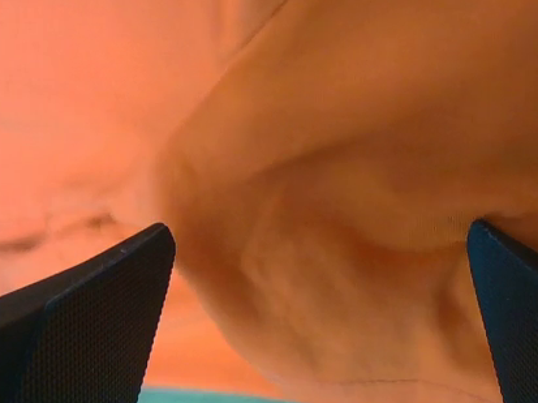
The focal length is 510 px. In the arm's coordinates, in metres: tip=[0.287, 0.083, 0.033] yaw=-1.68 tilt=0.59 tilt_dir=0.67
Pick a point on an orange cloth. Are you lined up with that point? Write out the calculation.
Orange cloth: at (382, 50)
Where the gripper would land: (336, 214)
Gap right in the image ≈ 0.013 m
Gap up in the image ≈ 0.051 m
Image right, in the arm's axes = (cos(yaw), sin(yaw)) = (cos(-1.68), sin(-1.68)) = (-0.109, -0.994)
Image up, in the arm's axes = (-sin(yaw), cos(yaw)) = (0.994, -0.109)
Move = gap right * image right + gap up * image up = 0.013 * (-0.109, -0.994) + 0.051 * (0.994, -0.109) = (0.049, -0.018) m
Target = tip + move = (0.287, 0.083) + (0.049, -0.018) = (0.336, 0.065) m
Length of the move = sqrt(0.049^2 + (-0.018)^2) = 0.052 m
Lined up (within 0.02 m)? 0.052 >= 0.02, so no
